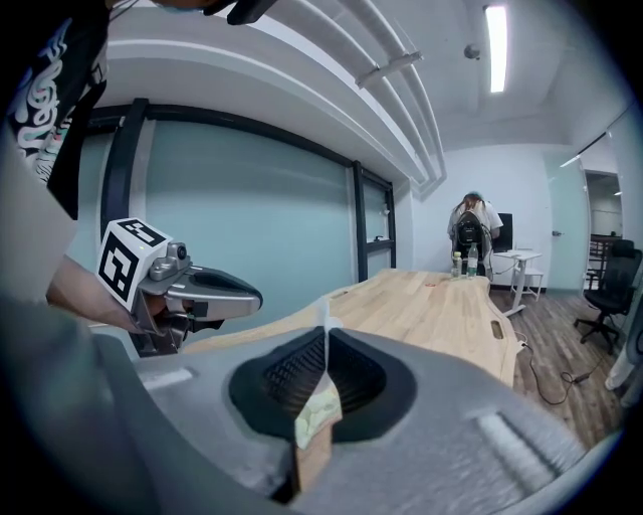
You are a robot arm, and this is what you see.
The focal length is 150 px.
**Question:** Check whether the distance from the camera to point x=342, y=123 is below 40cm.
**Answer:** no

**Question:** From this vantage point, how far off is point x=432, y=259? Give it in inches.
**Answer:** approximately 99.7in

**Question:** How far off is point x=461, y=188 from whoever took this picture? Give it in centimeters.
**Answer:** approximately 200.0cm

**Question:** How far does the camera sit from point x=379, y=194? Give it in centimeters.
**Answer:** approximately 190.8cm

